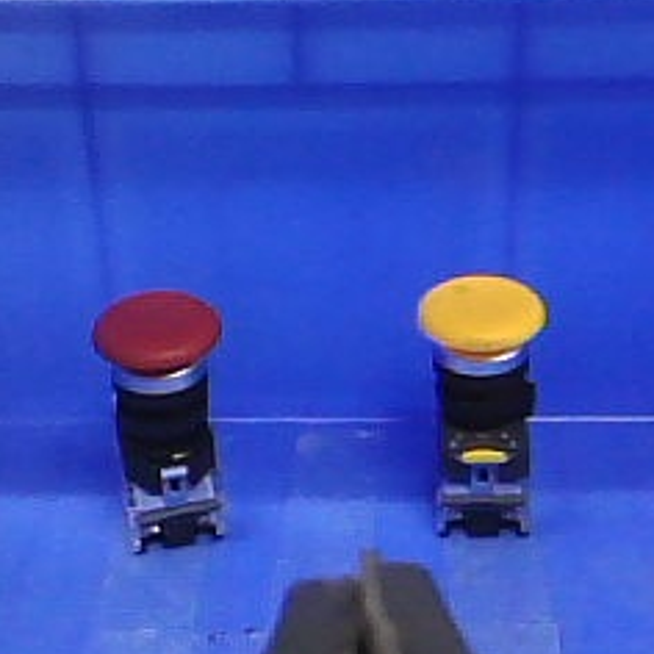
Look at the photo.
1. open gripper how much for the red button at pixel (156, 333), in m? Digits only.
0.037
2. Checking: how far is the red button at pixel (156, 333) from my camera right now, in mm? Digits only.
409
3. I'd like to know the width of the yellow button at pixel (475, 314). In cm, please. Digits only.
3.8
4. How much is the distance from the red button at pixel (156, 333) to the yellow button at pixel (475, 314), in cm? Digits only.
9.6
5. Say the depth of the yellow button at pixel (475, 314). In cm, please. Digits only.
40.9
